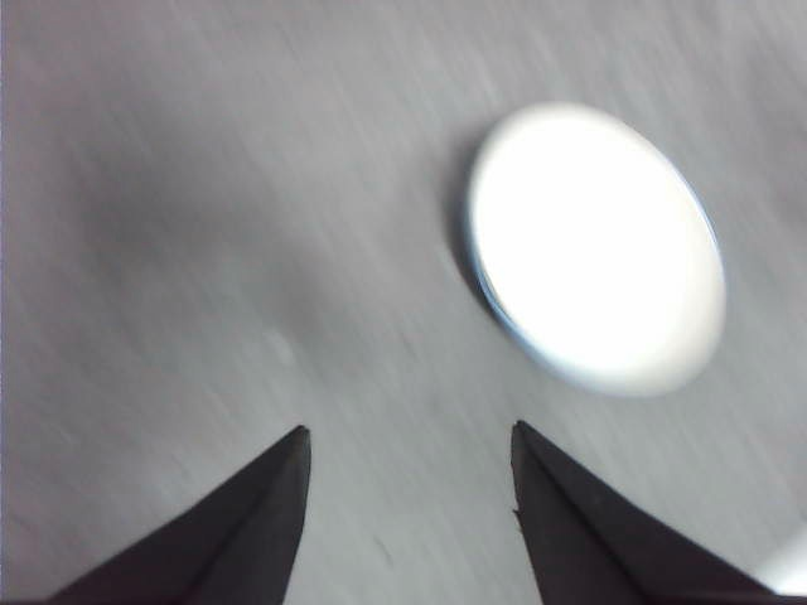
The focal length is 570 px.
Distance from the claw tips to the white plate @ (x=599, y=245) is estimated at 347 mm.
